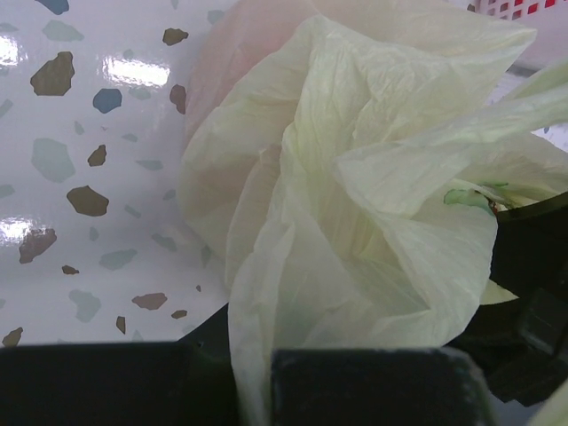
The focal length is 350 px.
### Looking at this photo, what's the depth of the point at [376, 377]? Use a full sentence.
The point at [376, 377] sits 3 cm from the camera.

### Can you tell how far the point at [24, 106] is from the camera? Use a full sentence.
The camera sees the point at [24, 106] at a depth of 17 cm.

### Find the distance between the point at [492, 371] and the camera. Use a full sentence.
The distance from the camera to the point at [492, 371] comes out to 14 cm.

